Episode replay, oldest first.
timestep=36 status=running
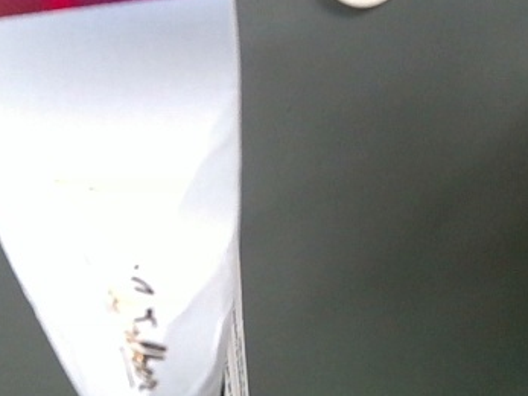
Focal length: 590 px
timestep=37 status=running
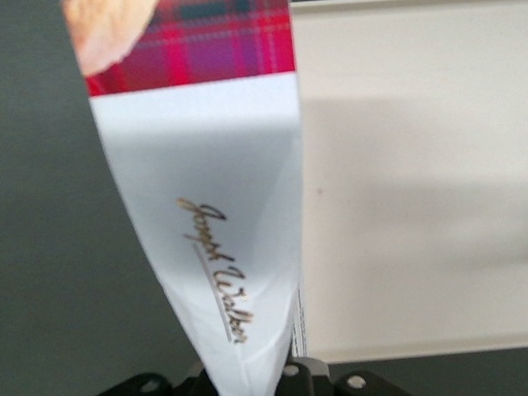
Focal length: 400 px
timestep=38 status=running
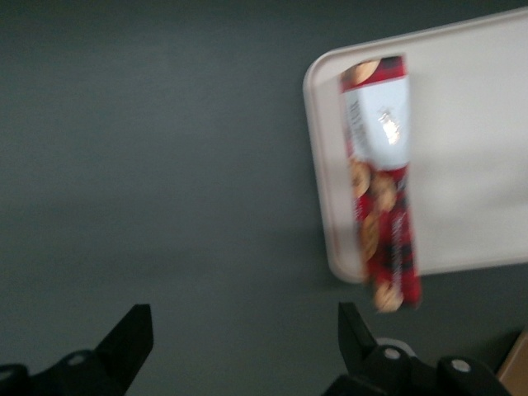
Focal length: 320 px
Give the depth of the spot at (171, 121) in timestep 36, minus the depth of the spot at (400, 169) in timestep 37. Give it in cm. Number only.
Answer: -20.7
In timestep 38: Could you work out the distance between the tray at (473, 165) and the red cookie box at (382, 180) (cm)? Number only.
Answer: 13.2
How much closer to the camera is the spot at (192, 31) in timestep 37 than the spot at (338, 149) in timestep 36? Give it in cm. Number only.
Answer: 41.7
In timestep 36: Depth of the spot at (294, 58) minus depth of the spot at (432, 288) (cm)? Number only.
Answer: -8.2
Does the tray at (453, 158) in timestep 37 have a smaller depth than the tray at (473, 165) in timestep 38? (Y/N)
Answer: Y
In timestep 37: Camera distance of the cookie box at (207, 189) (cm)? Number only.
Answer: 8.6
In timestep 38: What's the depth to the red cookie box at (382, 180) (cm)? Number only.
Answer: 30.0
